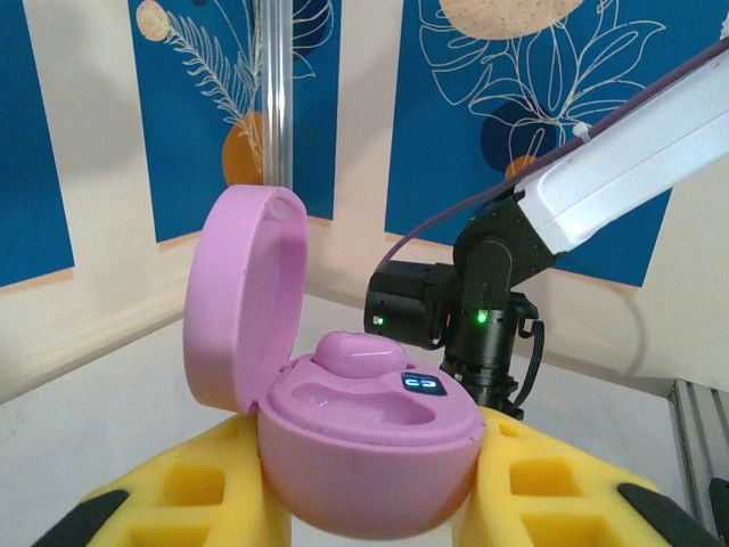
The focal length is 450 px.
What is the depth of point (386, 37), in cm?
71.7
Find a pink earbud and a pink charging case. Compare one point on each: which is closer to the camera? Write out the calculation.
Pink earbud: pixel (350, 356), depth: about 8.7 cm
Pink charging case: pixel (370, 435), depth: about 6.2 cm
Depths: 6.2 < 8.7
Answer: pink charging case
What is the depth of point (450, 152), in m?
0.721
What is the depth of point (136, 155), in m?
0.628
